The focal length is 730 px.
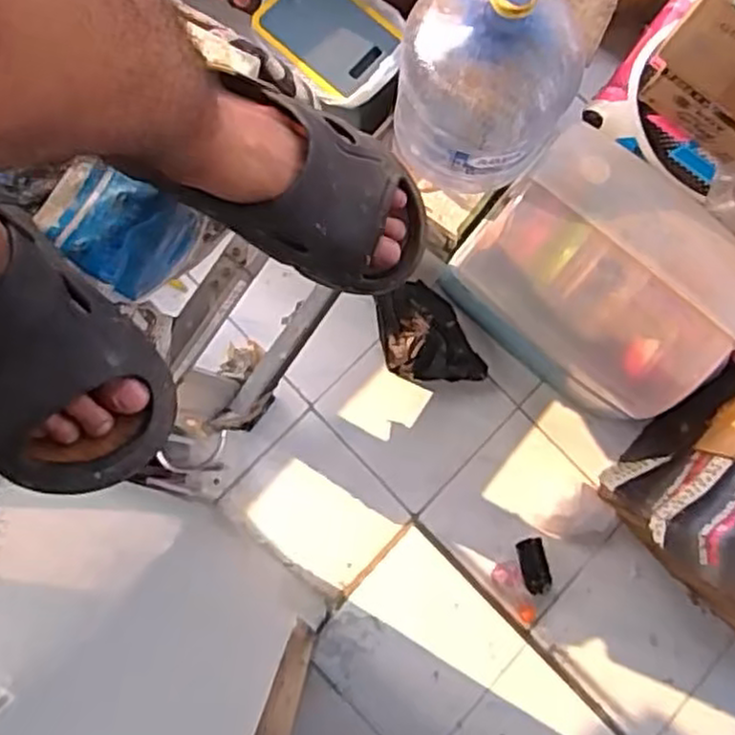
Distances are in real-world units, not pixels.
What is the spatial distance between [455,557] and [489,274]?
59.9 centimetres

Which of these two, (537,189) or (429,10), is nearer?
(429,10)

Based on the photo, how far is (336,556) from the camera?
5.073 ft

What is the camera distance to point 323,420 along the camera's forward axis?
61.24 inches

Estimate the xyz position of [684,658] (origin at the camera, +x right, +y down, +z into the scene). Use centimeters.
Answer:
(63.8, 55.7, 158.6)

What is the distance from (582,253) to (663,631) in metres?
0.872

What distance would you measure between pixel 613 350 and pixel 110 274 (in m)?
0.842

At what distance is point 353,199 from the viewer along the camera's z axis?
1.760 ft

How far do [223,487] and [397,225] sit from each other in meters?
1.042

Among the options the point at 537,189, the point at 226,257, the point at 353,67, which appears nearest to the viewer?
the point at 226,257

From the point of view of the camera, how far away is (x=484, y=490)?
153.6 centimetres

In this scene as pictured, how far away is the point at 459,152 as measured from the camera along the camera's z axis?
1067mm

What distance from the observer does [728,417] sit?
3.989 feet

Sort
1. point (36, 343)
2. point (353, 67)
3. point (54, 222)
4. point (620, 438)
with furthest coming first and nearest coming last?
point (620, 438)
point (353, 67)
point (54, 222)
point (36, 343)

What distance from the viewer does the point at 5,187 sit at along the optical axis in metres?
0.572

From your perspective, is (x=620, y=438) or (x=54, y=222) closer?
(x=54, y=222)

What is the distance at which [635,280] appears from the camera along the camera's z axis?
110.0cm

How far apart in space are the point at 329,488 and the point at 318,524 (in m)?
0.067

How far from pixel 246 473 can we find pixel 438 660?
1.640 feet

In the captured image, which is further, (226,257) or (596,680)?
(596,680)

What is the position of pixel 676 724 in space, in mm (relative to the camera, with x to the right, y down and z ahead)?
(594, 654, 1544)

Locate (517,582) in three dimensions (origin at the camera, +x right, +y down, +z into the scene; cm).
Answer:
(29.3, 39.1, 151.3)

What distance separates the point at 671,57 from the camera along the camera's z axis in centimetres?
104.6
